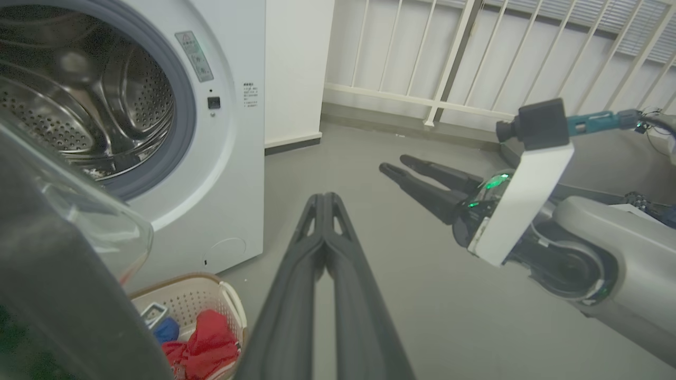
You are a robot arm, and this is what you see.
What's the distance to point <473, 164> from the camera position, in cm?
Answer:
It's roughly 158.6 centimeters from the lens.
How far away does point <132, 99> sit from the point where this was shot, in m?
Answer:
I'd estimate 0.700 meters.
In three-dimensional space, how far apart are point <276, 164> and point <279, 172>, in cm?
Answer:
Best guess: 8.0 centimeters.
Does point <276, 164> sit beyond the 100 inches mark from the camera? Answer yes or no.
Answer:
No
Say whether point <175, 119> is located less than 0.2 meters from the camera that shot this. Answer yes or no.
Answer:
No
